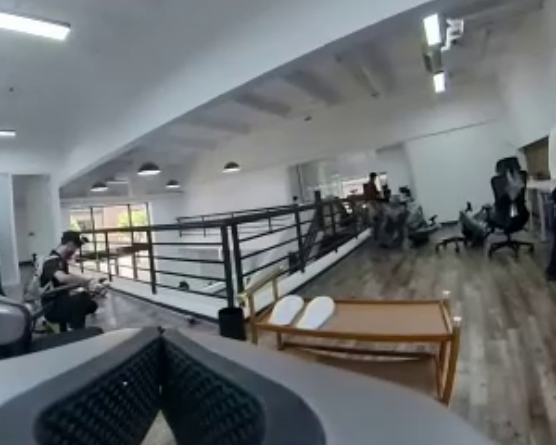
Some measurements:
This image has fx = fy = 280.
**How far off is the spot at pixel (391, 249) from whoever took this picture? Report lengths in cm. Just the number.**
533.4

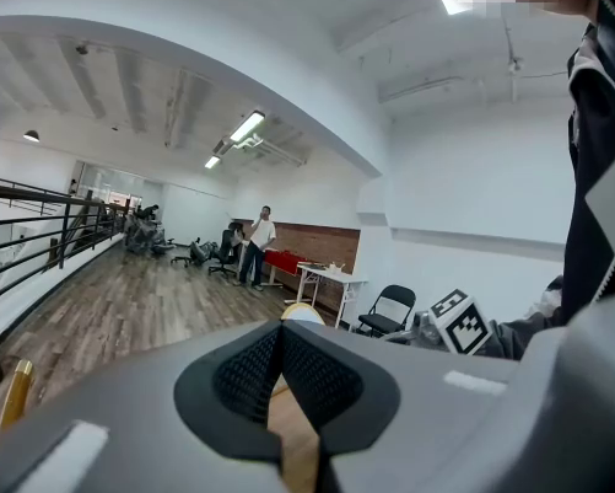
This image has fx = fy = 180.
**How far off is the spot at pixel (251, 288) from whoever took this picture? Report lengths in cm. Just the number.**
335.4

